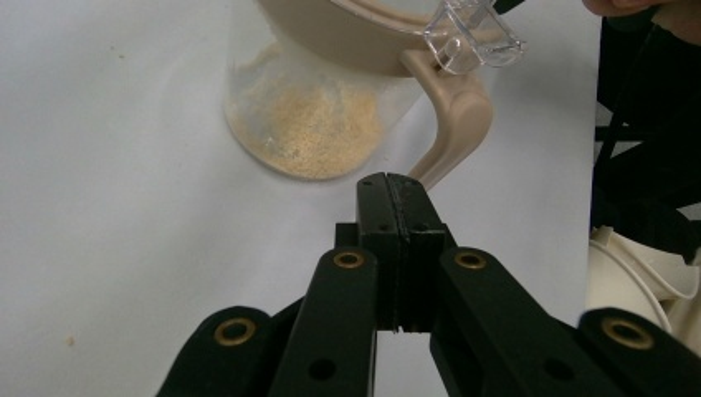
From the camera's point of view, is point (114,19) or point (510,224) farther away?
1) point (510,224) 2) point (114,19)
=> 1
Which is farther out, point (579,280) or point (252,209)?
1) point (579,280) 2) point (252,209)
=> 1
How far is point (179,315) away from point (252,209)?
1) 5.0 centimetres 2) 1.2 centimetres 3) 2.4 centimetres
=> 1
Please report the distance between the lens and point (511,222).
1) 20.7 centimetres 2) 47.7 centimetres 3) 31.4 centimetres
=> 1
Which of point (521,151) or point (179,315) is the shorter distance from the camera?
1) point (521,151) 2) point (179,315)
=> 2
